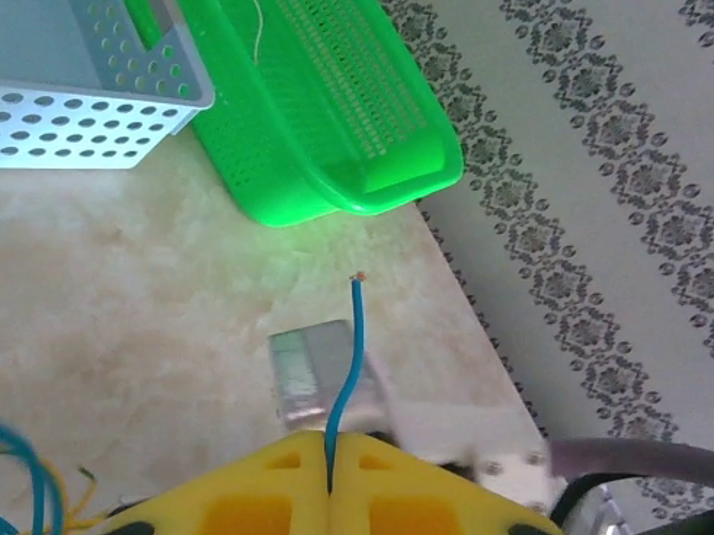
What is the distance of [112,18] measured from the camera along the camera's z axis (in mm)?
373

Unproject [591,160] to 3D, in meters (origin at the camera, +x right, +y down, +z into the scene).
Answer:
(0.251, -0.115, 0.623)

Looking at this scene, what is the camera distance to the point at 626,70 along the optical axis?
0.59 meters

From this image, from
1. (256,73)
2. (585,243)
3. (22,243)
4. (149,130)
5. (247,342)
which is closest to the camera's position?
(22,243)

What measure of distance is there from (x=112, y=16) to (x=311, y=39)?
0.845ft

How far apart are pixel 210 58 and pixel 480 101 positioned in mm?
394

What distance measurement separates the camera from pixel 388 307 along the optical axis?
0.53 metres

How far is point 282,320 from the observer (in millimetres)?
418

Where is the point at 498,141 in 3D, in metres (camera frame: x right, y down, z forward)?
(0.164, -0.147, 0.674)

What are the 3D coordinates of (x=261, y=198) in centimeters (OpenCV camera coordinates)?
(-7.0, -5.0, 41.4)

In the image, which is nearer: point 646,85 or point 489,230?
point 646,85

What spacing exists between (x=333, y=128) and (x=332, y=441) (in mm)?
527

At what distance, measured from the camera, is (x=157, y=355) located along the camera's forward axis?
12.99 inches

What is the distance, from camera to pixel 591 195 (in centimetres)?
63.0

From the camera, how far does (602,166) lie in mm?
618

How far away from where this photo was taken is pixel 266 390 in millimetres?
379

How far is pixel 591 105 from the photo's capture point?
2.014 feet

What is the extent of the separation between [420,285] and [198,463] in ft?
1.05

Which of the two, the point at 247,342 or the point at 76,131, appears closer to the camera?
the point at 76,131

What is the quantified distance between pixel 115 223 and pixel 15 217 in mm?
59

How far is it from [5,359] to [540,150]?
1.852 feet

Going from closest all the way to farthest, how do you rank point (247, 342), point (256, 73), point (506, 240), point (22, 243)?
1. point (22, 243)
2. point (256, 73)
3. point (247, 342)
4. point (506, 240)

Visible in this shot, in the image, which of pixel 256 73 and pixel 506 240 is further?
pixel 506 240
